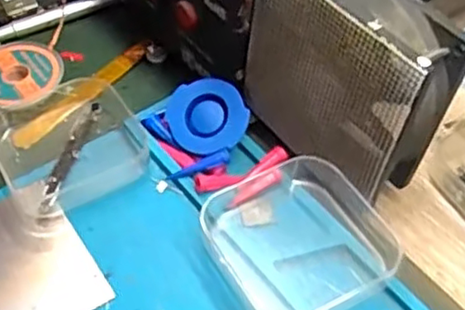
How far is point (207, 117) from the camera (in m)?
0.29
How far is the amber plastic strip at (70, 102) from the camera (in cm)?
31.8
